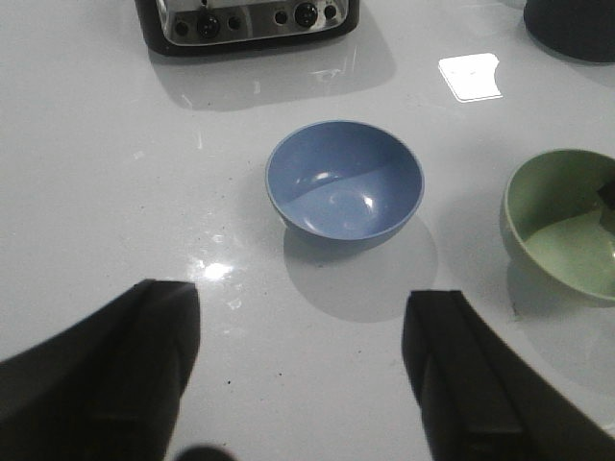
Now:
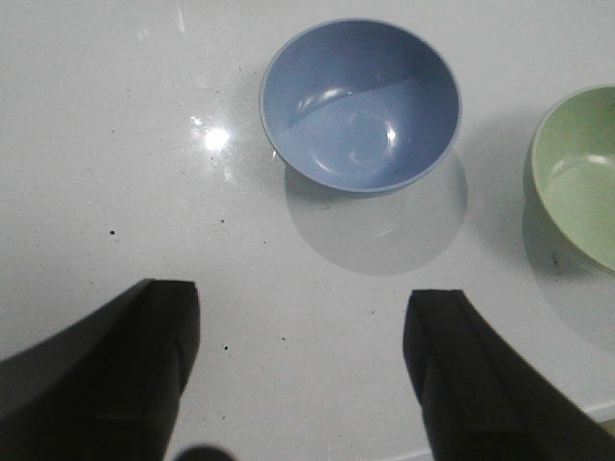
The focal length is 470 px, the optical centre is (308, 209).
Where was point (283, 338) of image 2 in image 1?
[280, 374]
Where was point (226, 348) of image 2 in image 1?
[228, 382]
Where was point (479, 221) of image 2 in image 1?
[448, 277]
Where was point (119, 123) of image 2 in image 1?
[149, 201]
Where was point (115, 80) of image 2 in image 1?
[148, 170]
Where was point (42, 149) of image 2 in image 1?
[83, 221]
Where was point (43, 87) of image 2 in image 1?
[89, 176]
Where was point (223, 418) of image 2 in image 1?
[222, 447]
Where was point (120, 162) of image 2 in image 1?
[147, 231]
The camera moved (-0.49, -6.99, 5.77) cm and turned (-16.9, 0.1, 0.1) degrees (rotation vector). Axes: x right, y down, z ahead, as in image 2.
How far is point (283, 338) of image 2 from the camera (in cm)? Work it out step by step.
Same point in image 1: (280, 374)
Lens distortion: small
Without the rotation = (280, 374) rotated by (16.9, -0.1, -0.1) degrees = (281, 229)
Parallax in y = 229 - 338 = -109 px
Pixels from centre = 229 - 209 = 20 px
Depth = (focal length * move down - pixels from centre * move ahead) / parallax = (470 * (-6.99) - 20 * 5.77) / (-109) = (-3285.3 - 115.4) / (-109) = -3400.7 / (-109) = 31.2 cm
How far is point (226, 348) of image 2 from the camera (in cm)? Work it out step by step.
Same point in image 1: (228, 382)
Lens distortion: small
Without the rotation = (228, 382) rotated by (16.9, -0.1, -0.1) degrees = (232, 236)
Parallax in y = 236 - 348 = -112 px
Pixels from centre = 236 - 209 = 27 px
Depth = (focal length * move down - pixels from centre * move ahead) / parallax = (470 * (-6.99) - 27 * 5.77) / (-112) = (-3285.3 - 155.79) / (-112) = -3441.09 / (-112) = 30.7 cm
